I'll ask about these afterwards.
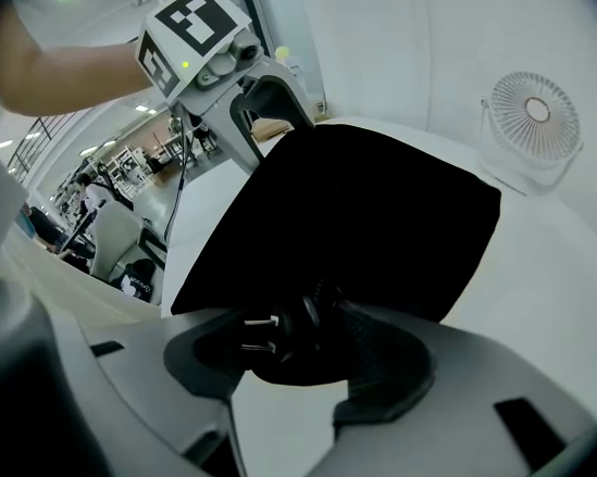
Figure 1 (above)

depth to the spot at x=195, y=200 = 328 millimetres
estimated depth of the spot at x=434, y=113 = 272 millimetres
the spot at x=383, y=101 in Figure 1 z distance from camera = 360 millimetres
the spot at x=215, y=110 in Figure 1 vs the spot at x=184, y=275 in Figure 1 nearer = the spot at x=215, y=110 in Figure 1
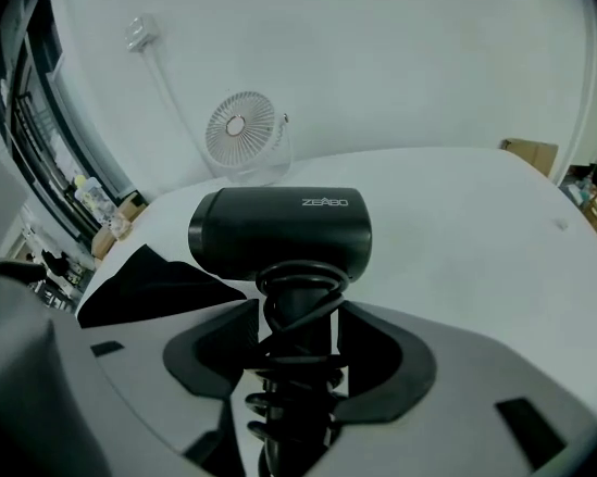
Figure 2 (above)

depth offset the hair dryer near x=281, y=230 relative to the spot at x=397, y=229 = -65 millimetres
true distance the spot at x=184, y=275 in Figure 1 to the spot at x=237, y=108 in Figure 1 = 207 millimetres
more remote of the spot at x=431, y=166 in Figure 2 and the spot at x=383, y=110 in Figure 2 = the spot at x=383, y=110 in Figure 2
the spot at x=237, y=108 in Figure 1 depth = 123 millimetres
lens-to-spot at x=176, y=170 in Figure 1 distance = 3476 millimetres
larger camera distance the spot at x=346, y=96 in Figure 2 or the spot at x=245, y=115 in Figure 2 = the spot at x=346, y=96 in Figure 2
